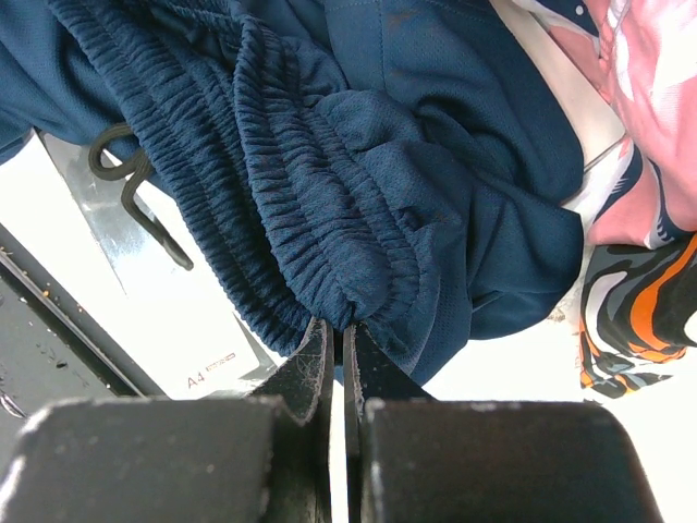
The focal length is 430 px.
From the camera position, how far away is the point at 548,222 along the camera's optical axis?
0.607ft

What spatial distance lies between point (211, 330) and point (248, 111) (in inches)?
6.50

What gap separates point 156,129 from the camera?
17.5 cm

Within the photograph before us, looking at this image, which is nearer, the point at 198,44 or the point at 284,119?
the point at 284,119

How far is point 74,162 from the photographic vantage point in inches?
11.19

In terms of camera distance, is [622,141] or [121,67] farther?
[622,141]

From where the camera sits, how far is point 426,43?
0.627 ft

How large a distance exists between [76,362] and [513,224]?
0.31m

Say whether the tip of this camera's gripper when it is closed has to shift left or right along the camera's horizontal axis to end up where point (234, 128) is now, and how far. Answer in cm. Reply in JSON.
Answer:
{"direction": "left", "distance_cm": 4.5}

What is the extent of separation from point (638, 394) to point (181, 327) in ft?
0.97

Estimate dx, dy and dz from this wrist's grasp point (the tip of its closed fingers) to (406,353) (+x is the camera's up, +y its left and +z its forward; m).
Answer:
(-0.010, -0.022, -0.005)

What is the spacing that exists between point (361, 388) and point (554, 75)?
0.706 feet

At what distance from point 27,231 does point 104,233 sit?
74 millimetres

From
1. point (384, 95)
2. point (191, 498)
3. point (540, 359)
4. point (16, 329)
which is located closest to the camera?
point (191, 498)

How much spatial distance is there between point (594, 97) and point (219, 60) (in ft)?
0.63

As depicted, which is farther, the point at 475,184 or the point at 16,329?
the point at 16,329

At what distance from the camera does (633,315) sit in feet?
0.44

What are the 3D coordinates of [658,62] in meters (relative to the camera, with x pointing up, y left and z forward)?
(0.055, -0.085, 0.115)

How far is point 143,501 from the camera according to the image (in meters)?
0.03

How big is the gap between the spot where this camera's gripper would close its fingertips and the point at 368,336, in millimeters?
34

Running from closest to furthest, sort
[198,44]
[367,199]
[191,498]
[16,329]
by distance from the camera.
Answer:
[191,498] → [367,199] → [198,44] → [16,329]

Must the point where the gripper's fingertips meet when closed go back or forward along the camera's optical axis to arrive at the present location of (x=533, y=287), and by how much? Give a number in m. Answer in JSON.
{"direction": "forward", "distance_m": 0.039}

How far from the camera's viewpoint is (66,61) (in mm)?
212

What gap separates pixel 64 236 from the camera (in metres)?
0.31

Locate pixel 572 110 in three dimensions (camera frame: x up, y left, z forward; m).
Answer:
(0.080, -0.119, 0.223)

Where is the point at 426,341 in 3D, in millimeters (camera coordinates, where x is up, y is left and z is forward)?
(-28, -29, 153)

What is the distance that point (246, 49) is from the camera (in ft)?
0.55
